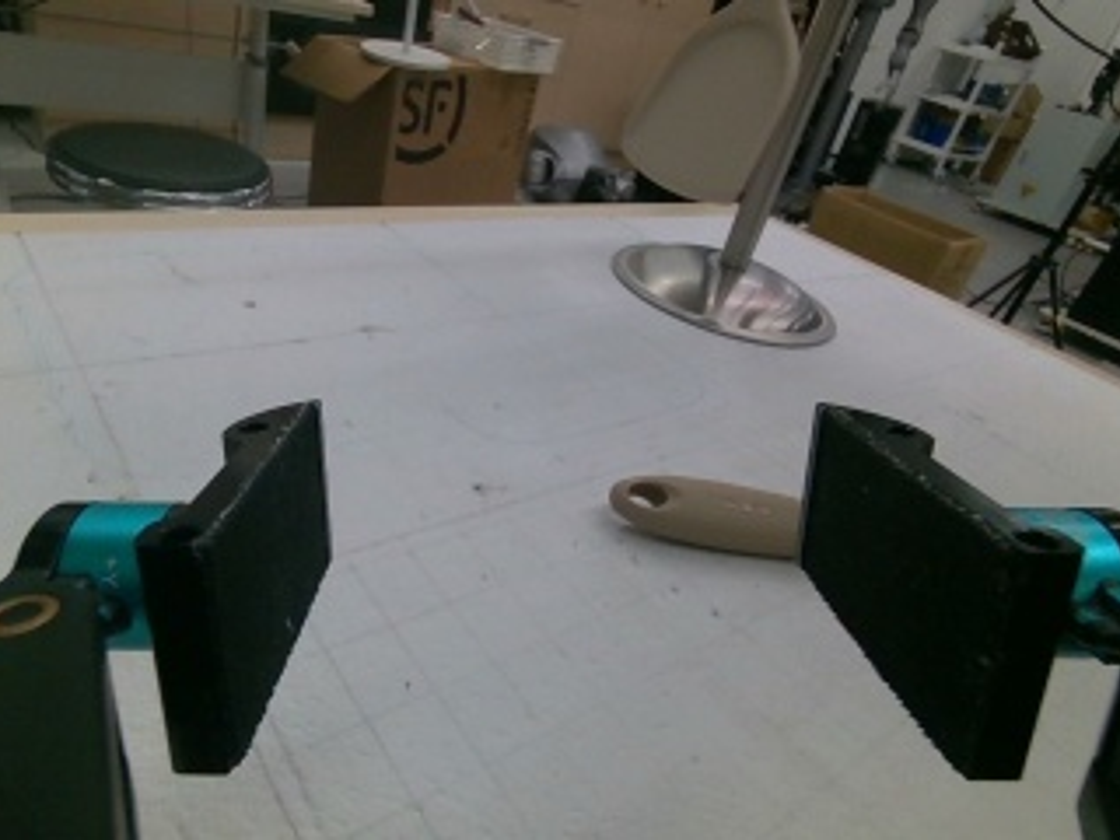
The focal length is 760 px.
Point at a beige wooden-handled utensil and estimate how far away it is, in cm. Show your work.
Location: (712, 516)
Edges: (700, 543), (710, 481)
Size in pixels = sqrt((710 - 700)^2 + (543 - 481)^2) = 63 px
Real size ≈ 2.2 cm
Distance from the camera = focal length * real size / size in pixels = 760 * 2.2 / 63 = 26.5 cm
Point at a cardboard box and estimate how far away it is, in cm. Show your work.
Location: (418, 131)
Edges: (316, 120), (526, 120)
Size in pixels = 526 - 316 = 210 px
Real size ≈ 54.1 cm
Distance from the camera = focal length * real size / size in pixels = 760 * 54.1 / 210 = 195.8 cm
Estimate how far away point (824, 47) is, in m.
0.415
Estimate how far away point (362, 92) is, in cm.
166.6
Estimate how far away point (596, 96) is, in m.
3.097
